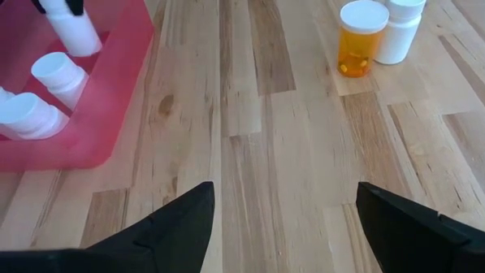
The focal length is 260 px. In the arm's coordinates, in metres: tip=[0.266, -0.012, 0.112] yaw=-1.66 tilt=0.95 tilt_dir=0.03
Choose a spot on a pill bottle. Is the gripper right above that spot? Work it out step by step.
Pill bottle: pixel (363, 15)
Going straight down, the gripper lands at: (300, 253)
Gap right in the image: about 0.078 m
Gap up in the image: about 0.199 m
Image right, in the arm's axes = (cos(yaw), sin(yaw)) = (cos(-1.66), sin(-1.66)) = (-0.089, -0.996)
Image up, in the arm's axes = (-sin(yaw), cos(yaw)) = (0.996, -0.089)
Move = gap right * image right + gap up * image up = 0.078 * (-0.089, -0.996) + 0.199 * (0.996, -0.089) = (0.191, -0.095) m
Goal = tip + move = (0.266, -0.012) + (0.191, -0.095) = (0.457, -0.107) m
Length of the move = sqrt(0.191^2 + (-0.095)^2) = 0.213 m
Lined up (within 0.02 m)? 0.213 >= 0.02, so no
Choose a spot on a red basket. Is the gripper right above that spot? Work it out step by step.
Red basket: pixel (76, 149)
Going straight down, the gripper lands at: (300, 253)
Gap right in the image: about -0.200 m
Gap up in the image: about 0.087 m
Image right, in the arm's axes = (cos(yaw), sin(yaw)) = (cos(-1.66), sin(-1.66)) = (-0.089, -0.996)
Image up, in the arm's axes = (-sin(yaw), cos(yaw)) = (0.996, -0.089)
Move = gap right * image right + gap up * image up = -0.200 * (-0.089, -0.996) + 0.087 * (0.996, -0.089) = (0.104, 0.191) m
Goal = tip + move = (0.266, -0.012) + (0.104, 0.191) = (0.370, 0.179) m
Length of the move = sqrt(0.104^2 + 0.191^2) = 0.217 m
Lined up (within 0.02 m)? 0.217 >= 0.02, so no
